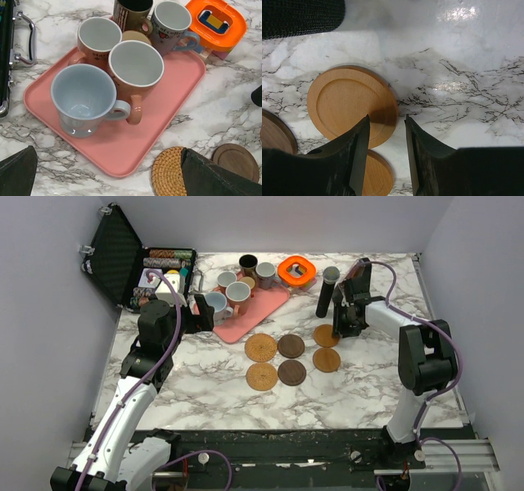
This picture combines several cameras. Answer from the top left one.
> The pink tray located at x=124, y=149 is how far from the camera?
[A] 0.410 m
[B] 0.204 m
A
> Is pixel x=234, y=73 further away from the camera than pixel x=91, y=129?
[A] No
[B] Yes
B
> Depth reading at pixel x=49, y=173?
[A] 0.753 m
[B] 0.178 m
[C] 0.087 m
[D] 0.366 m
D
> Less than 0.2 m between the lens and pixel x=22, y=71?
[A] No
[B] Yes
A
